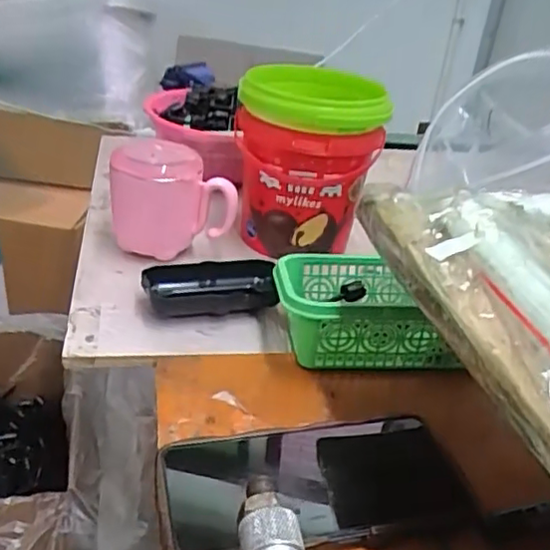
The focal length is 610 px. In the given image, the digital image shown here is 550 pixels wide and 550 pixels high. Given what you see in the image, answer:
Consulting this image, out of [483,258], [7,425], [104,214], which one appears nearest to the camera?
[483,258]

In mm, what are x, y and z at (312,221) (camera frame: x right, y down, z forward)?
(33, -48, 547)

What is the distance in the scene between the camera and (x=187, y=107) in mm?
741

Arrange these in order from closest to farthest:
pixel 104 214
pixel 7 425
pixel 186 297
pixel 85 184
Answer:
1. pixel 186 297
2. pixel 104 214
3. pixel 7 425
4. pixel 85 184

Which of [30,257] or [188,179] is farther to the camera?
[30,257]

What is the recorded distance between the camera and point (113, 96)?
167.0 centimetres

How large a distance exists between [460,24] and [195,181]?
138.8cm

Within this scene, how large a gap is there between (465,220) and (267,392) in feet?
0.583

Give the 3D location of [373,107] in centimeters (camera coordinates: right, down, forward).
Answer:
(8.1, -13.8, 50.7)

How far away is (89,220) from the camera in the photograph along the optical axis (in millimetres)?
612

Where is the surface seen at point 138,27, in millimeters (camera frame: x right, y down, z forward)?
(-367, -669, 1656)

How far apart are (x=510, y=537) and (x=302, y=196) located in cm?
31.4

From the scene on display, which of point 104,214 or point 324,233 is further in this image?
point 104,214

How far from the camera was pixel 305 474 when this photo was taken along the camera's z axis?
1.352 ft

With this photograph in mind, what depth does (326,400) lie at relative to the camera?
0.411 meters

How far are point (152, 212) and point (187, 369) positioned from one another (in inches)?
6.56

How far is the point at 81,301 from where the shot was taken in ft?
1.585

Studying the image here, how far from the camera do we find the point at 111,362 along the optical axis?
43.6 centimetres

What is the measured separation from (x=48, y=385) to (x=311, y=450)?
1.973 ft

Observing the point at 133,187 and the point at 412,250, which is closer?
the point at 412,250

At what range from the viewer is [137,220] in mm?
538

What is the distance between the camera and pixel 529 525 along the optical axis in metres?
0.323

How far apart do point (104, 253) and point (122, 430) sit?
0.921 feet
